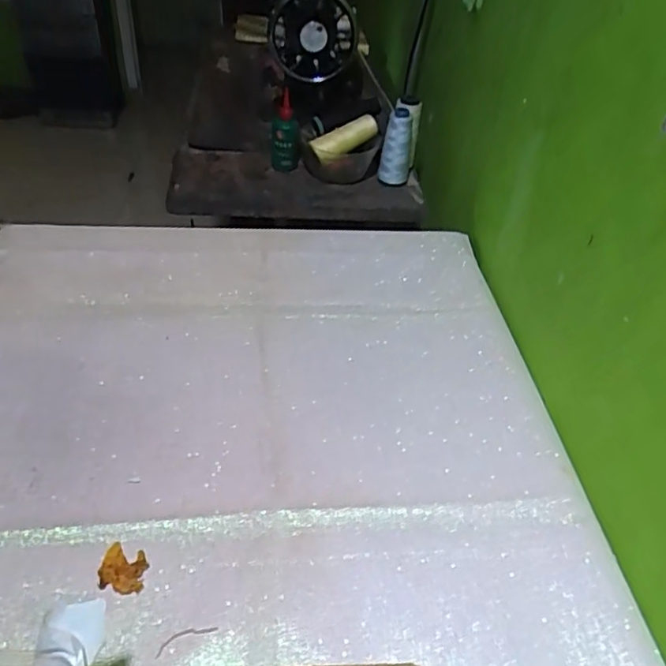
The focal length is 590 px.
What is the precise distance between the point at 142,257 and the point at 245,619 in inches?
18.08

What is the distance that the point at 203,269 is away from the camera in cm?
71.8

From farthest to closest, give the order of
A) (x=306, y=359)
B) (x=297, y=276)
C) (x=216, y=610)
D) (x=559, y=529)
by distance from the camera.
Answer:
(x=297, y=276) > (x=306, y=359) > (x=559, y=529) > (x=216, y=610)

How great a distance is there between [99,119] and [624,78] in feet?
8.002

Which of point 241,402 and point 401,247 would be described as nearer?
point 241,402

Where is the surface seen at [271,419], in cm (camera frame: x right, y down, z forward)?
(-5.9, 8.3, 56.6)

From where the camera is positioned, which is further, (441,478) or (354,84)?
(354,84)

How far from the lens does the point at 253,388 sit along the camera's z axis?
593 mm

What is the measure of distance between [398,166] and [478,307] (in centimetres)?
31.3

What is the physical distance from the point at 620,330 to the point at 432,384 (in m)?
0.188

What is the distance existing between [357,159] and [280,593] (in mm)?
635

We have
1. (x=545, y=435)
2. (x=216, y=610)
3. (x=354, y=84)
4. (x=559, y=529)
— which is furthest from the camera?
(x=354, y=84)

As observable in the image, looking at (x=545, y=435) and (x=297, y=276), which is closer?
(x=545, y=435)

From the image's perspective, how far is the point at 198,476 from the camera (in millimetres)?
513

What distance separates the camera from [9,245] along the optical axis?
73.3 cm

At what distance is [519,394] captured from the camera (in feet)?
1.942

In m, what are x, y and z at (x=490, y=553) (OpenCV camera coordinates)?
(0.127, 0.178, 0.478)

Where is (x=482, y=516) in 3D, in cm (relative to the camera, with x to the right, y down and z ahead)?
(12.7, 15.5, 50.1)

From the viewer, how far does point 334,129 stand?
0.885m

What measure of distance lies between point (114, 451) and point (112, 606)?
142 mm

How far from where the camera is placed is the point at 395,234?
0.794 m

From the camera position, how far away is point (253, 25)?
141.7 centimetres

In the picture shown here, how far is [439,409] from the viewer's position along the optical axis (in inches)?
22.92
